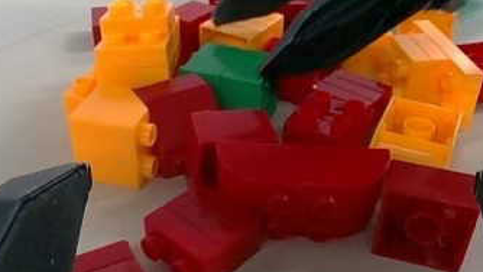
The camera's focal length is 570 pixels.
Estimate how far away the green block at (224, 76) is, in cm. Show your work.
Physical span: about 3.9 cm
Edges: (181, 70), (268, 84)
Apparent span = sqrt((268 - 181)^2 + (84 - 70)^2) = 88 px
Depth = focal length * physical span / apparent span = 570 * 3.9 / 88 = 25.3 cm
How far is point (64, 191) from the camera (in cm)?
9.0
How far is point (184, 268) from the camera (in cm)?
17.8
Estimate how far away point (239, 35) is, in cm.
26.4
